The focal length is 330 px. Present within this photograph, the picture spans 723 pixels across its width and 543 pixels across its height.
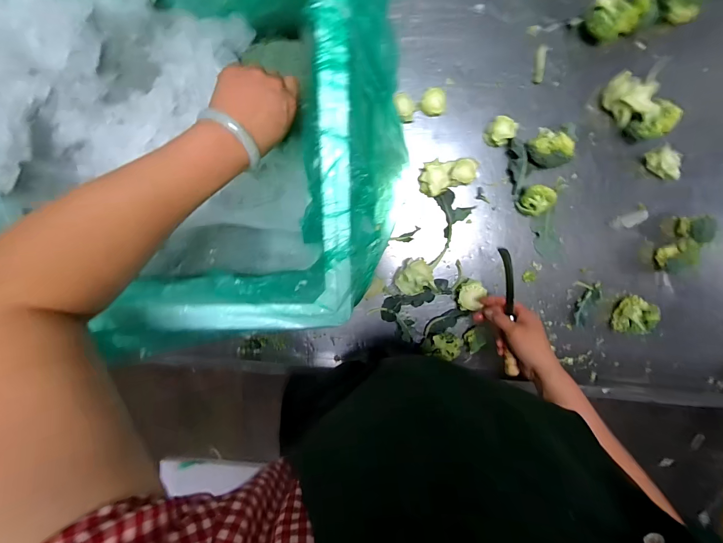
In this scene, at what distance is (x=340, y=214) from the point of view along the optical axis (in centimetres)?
35.5

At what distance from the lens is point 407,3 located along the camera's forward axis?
55.4cm

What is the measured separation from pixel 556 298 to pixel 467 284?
0.580ft

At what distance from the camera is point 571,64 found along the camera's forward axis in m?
0.561

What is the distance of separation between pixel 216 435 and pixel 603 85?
1817mm

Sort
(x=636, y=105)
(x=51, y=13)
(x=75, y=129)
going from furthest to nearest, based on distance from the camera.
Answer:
(x=636, y=105)
(x=75, y=129)
(x=51, y=13)

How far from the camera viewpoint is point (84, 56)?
35.2cm

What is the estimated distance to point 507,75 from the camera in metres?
0.569

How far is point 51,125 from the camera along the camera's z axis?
0.385m

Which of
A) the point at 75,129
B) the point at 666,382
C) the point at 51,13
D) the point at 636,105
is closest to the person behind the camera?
the point at 51,13

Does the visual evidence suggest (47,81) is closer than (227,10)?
Yes

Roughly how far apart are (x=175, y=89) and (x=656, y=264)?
0.826 meters

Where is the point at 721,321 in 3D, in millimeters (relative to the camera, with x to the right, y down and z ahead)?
(676, 94, 621)

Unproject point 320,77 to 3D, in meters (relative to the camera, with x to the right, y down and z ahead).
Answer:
(-0.041, -0.194, 0.330)

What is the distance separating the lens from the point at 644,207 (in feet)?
1.941

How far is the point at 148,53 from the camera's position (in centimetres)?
39.3

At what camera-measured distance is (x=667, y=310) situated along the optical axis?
633 millimetres

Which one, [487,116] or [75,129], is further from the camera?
[487,116]

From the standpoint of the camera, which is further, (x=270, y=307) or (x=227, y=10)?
(x=227, y=10)

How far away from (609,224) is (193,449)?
1.746m

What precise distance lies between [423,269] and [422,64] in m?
0.352

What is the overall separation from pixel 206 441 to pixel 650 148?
1.838 metres

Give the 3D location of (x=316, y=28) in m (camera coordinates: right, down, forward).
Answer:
(-0.044, -0.235, 0.320)
